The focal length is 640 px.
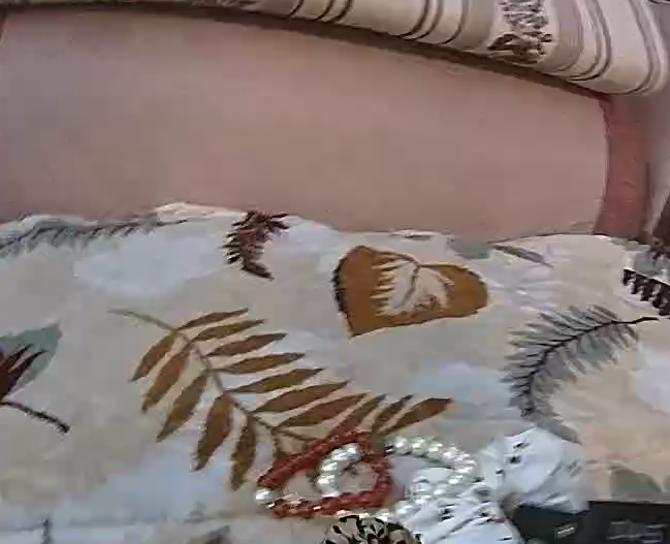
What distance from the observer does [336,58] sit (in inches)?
22.05

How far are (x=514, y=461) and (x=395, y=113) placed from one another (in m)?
0.401

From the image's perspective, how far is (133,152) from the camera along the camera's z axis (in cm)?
52.3

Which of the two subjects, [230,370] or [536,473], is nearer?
[536,473]

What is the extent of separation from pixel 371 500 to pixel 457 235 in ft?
1.369

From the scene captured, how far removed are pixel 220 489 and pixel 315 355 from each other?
0.121m

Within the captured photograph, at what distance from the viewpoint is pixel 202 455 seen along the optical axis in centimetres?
27.0

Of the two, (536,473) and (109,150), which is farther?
(109,150)

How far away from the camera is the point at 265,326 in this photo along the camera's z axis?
0.377 metres

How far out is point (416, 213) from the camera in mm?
618

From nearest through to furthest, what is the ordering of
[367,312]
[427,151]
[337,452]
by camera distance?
[337,452] < [367,312] < [427,151]

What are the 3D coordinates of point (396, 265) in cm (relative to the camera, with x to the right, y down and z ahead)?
(4.8, -0.5, 49.4)

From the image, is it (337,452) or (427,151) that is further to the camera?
(427,151)

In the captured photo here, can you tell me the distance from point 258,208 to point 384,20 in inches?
7.96

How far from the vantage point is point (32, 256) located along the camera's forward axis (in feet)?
1.337

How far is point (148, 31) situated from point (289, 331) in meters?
0.310

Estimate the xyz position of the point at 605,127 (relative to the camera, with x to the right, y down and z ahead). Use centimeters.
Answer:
(30.9, -18.2, 68.6)

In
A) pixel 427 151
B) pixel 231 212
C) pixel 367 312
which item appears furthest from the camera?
pixel 427 151

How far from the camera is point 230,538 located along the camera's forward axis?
0.230 meters

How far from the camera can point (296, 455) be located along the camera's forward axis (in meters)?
0.282

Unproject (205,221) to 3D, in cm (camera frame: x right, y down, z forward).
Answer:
(-10.6, -4.4, 52.0)

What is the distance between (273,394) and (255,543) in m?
0.098

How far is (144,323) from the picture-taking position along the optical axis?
355 millimetres
